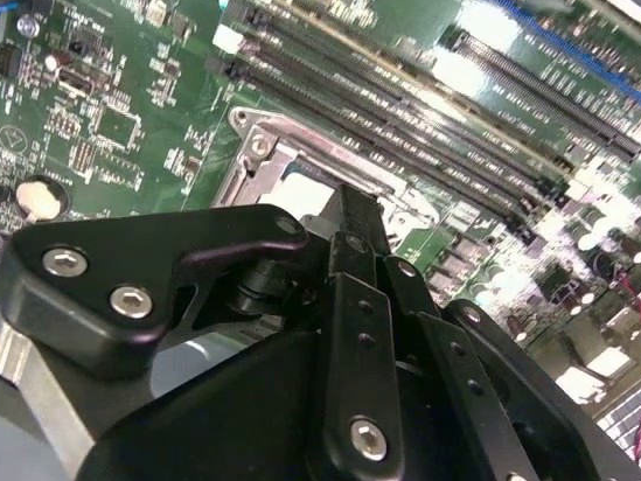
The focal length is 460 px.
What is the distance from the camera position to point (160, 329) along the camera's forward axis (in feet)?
0.235

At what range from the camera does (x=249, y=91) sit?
0.189 metres

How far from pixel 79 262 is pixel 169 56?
0.135 m

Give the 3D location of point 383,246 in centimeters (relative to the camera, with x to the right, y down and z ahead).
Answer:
(1.9, 0.2, 14.0)

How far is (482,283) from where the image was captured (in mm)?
229

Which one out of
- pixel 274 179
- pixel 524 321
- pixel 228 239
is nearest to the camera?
pixel 228 239

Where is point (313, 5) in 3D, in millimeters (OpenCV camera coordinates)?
(-3, -87, 170)

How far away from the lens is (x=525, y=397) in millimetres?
102

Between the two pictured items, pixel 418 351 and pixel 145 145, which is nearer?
pixel 418 351

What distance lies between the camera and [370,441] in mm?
66

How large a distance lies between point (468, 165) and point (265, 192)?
0.290 ft

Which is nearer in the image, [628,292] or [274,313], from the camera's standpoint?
[274,313]

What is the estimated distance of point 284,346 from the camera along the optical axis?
0.086 metres

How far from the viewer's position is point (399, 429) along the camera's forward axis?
0.070 meters

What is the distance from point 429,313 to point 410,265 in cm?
2.4

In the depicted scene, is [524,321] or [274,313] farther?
[524,321]

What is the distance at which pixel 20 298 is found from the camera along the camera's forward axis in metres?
0.067

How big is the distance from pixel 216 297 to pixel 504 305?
0.573 feet

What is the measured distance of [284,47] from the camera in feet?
0.579

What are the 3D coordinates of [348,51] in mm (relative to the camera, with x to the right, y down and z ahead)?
(11, -73, 177)

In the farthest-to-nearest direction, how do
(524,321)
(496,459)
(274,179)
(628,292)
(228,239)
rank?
(524,321) → (628,292) → (274,179) → (228,239) → (496,459)

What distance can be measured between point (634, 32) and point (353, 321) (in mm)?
97
